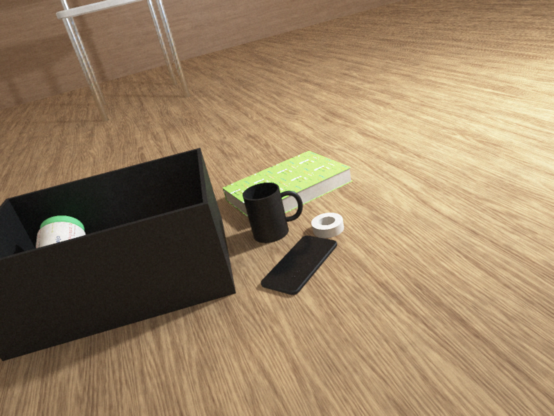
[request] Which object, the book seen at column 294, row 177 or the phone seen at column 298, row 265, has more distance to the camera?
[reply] the book
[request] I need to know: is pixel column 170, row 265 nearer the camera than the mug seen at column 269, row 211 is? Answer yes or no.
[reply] yes
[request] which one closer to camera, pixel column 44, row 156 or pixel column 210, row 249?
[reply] pixel column 210, row 249
